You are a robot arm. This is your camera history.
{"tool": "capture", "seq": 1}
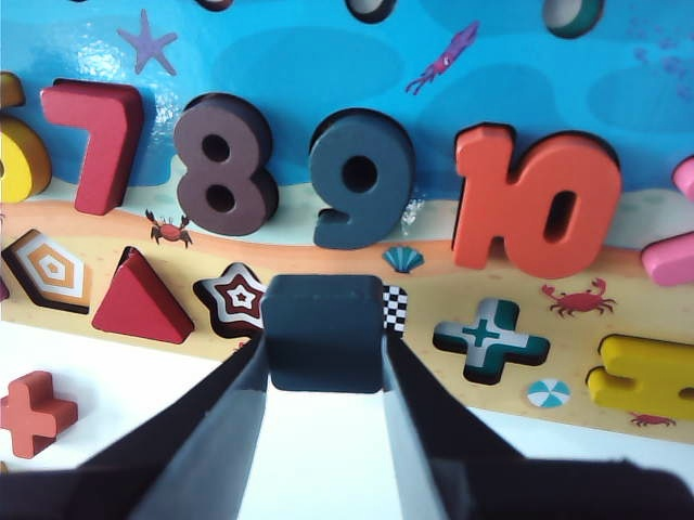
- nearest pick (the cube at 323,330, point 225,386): Point 225,386
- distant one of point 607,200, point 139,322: Point 139,322
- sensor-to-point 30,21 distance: 13.3 cm
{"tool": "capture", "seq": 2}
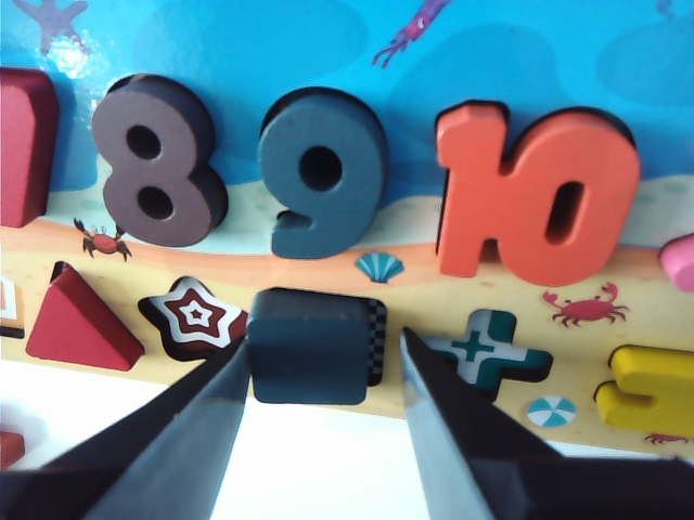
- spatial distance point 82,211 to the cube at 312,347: 7.2 cm
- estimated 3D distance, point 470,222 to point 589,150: 2.7 cm
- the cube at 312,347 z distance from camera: 12.2 cm
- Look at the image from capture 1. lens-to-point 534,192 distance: 12.3 cm
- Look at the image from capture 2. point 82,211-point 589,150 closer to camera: Point 589,150
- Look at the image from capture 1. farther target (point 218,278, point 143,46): Point 218,278
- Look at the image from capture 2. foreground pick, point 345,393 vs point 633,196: Point 633,196
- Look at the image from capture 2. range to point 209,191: 11.6 cm
